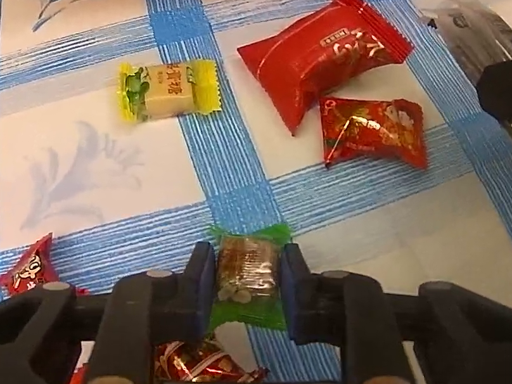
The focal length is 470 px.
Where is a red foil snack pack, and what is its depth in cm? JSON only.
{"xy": [344, 38], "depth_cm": 19.5}
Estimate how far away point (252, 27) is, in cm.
24.0
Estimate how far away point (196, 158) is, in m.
0.20
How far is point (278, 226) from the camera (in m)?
0.18
